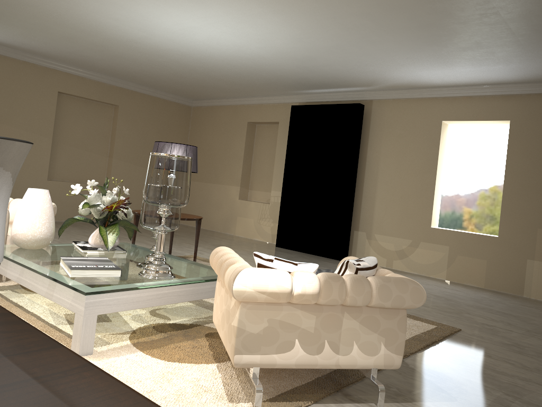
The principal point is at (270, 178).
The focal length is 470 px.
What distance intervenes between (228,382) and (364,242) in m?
4.60

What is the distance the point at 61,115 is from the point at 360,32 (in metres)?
5.00

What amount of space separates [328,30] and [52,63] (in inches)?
179

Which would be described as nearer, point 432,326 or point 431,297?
point 432,326

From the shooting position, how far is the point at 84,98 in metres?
7.39

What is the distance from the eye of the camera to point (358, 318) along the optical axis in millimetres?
1963

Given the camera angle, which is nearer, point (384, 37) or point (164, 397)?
point (164, 397)

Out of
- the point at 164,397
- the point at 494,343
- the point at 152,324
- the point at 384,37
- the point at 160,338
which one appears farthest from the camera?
the point at 384,37

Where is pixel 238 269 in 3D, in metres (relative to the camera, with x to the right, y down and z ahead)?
(-0.13, 0.36, 1.83)

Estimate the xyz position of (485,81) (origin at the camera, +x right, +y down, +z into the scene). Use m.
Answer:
(2.47, -1.11, 5.40)

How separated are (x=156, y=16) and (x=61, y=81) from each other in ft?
10.8

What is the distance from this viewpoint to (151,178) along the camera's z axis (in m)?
2.54

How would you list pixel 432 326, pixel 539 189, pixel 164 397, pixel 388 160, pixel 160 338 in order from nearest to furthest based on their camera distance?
pixel 164 397, pixel 160 338, pixel 432 326, pixel 539 189, pixel 388 160

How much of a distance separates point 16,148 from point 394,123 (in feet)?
17.8

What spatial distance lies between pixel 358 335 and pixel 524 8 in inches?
110

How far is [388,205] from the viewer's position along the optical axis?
6228 millimetres

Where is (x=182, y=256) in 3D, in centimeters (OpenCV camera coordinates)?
(-98, 86, 516)

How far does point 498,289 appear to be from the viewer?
5.29 meters

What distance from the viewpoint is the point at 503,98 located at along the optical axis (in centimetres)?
543

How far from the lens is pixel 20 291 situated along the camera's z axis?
3.08 metres

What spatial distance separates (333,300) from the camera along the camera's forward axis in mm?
1885

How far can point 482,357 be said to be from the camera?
2824 millimetres

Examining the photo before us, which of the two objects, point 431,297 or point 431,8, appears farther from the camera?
point 431,297
